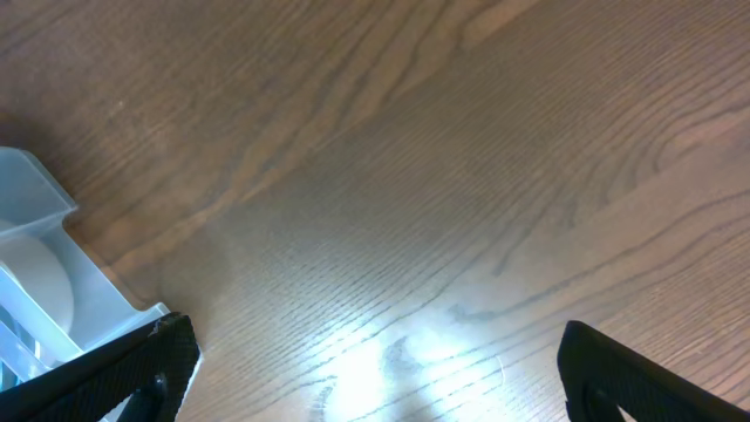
Query: Looking at this frame, should the TCP go left to align with the container at column 47, row 276? Answer yes or no.
Result: Yes.
Query: Suppose you drive the end effector forward by 40 centimeters. Would you still come up short of the container at column 47, row 276? Answer yes or no.
Result: No.
